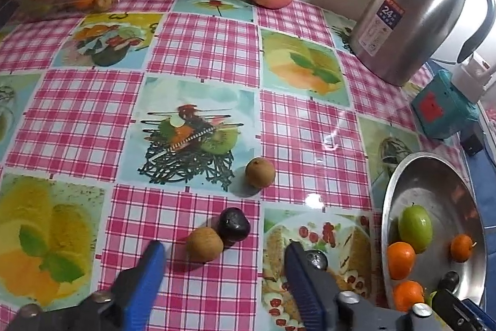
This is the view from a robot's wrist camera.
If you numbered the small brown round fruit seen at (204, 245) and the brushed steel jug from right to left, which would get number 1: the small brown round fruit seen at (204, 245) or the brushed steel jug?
the brushed steel jug
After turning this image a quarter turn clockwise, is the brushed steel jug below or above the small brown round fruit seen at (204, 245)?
below
